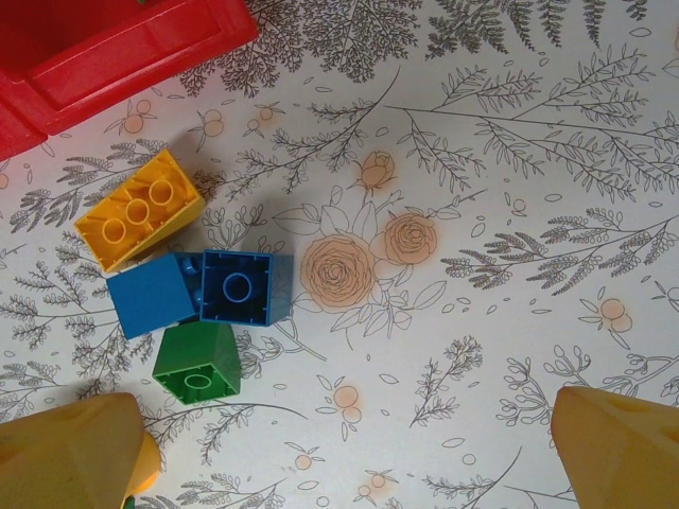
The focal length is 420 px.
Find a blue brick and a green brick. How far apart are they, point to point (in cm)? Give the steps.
Blue brick: at (246, 285), depth ≈ 18.8 cm
Green brick: at (196, 366), depth ≈ 19.3 cm
Gap across the image ≈ 4.5 cm
Depth gap = 19.3 - 18.8 = 0.5 cm
Straight-line distance = sqrt(gap across the image^2 + depth gap^2) = sqrt(4.5^2 + 0.5^2) = 4.5 cm
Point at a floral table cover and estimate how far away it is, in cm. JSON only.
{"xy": [460, 163], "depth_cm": 21.0}
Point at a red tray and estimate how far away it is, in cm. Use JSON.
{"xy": [76, 57], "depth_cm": 18.8}
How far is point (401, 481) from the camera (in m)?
0.212
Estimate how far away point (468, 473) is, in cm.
20.8
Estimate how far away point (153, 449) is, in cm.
22.5
